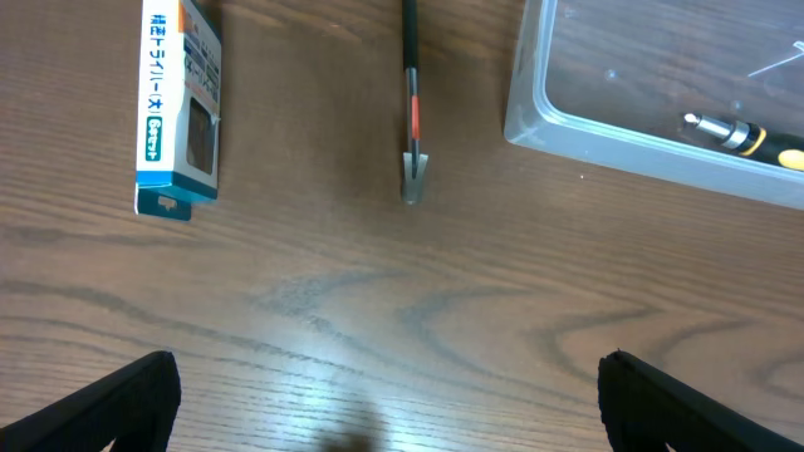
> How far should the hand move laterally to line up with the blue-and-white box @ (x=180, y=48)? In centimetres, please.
left 13.8 centimetres
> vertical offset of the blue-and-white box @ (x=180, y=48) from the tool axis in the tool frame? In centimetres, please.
up 6.1 centimetres
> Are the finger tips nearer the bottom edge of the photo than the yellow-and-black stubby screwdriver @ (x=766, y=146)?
yes
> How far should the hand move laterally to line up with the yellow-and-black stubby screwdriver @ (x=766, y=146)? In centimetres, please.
right 30.7 centimetres
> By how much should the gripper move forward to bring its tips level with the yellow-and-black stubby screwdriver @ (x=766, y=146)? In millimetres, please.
approximately 268 millimetres
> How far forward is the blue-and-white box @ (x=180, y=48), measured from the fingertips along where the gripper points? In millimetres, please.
approximately 201 millimetres
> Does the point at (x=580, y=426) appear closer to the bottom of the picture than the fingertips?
yes
